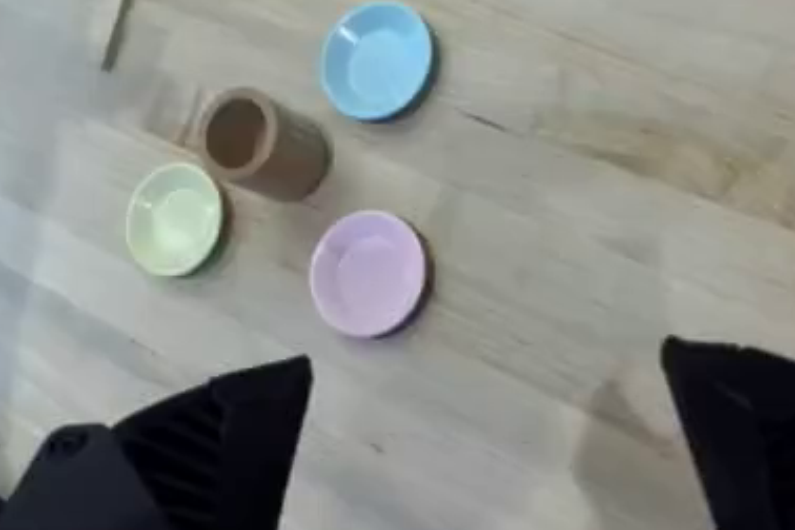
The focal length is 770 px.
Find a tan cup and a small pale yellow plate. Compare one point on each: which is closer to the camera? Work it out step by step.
Tan cup: pixel (263, 150), depth ≈ 45.4 cm
Small pale yellow plate: pixel (173, 215), depth ≈ 53.7 cm
Compare the depths: 45.4 < 53.7
Answer: tan cup
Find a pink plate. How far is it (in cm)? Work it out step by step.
Location: (371, 270)
Edge pixels: (368, 211), (368, 337)
Size in pixels = 337 - 211 = 126 px
True size ≈ 7.9 cm
Depth = focal length × true size / size in pixels = 770 × 7.9 / 126 = 48.3 cm
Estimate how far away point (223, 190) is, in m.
0.529
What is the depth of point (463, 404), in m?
0.456
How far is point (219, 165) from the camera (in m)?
0.464
